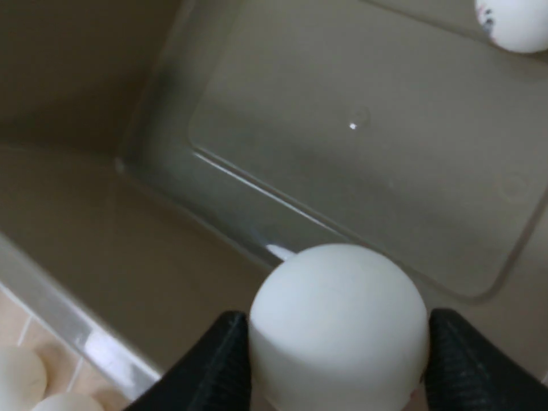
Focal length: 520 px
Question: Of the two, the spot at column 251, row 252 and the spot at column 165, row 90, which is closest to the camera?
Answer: Going with the spot at column 251, row 252.

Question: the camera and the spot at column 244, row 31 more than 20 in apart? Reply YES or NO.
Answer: NO

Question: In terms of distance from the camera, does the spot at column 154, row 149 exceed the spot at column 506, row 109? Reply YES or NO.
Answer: YES

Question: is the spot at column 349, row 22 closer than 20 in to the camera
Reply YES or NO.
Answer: YES

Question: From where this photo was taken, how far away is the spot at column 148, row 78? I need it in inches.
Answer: About 11.6 in from the camera.

